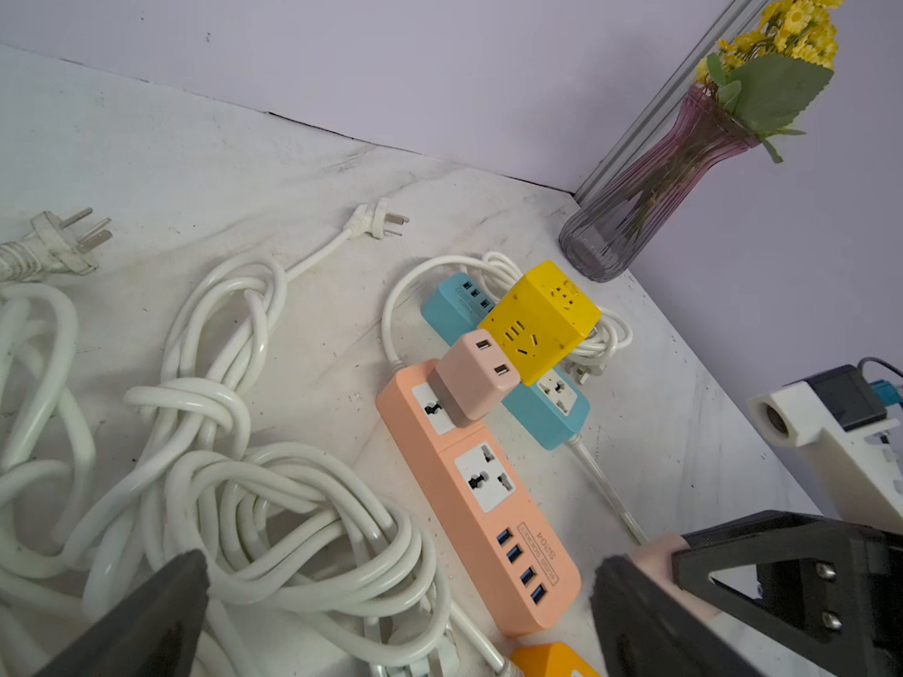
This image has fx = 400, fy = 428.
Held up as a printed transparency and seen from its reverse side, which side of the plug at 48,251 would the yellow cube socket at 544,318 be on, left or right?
Left
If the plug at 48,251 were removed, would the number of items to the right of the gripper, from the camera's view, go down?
No
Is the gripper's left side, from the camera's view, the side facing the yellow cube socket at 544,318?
No
